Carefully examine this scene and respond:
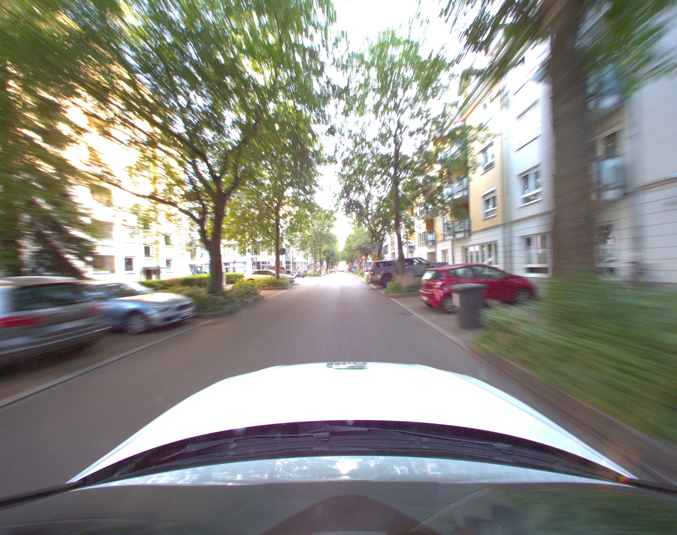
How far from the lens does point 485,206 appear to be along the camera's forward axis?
15.9 meters

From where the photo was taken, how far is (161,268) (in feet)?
85.5

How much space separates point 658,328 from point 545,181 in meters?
2.03

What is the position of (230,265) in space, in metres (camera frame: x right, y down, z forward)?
(-20.81, -0.15, 46.78)

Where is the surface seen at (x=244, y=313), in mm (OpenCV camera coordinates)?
(-3662, 1741, 9373)

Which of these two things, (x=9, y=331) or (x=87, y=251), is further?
(x=87, y=251)

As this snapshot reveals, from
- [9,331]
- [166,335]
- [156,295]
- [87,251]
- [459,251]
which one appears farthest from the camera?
[459,251]

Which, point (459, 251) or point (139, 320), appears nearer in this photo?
point (139, 320)

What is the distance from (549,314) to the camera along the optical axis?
3.43 metres

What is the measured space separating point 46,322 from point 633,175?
14.6 metres

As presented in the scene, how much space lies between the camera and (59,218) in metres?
11.4

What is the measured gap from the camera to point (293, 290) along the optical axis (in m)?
17.8

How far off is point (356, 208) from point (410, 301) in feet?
17.1

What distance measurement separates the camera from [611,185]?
7994mm

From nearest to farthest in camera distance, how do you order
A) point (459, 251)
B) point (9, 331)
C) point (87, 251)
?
1. point (9, 331)
2. point (87, 251)
3. point (459, 251)

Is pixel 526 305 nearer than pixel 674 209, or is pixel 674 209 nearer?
pixel 526 305

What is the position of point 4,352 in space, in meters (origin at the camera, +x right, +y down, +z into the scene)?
(-5.26, 1.32, 3.94)

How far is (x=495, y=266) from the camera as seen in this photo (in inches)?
324

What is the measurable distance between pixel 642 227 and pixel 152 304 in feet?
46.3

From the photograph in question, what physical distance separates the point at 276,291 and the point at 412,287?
9822 millimetres

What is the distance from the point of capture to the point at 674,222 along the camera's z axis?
6.78m

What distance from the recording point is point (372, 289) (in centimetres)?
1753

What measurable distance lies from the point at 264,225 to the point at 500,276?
17028mm
